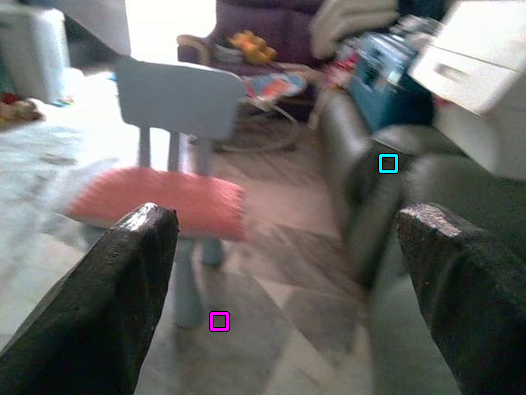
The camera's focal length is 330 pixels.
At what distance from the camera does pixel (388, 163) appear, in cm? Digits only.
89.1
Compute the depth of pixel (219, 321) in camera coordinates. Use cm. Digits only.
96.2
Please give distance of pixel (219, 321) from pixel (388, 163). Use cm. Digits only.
64.4
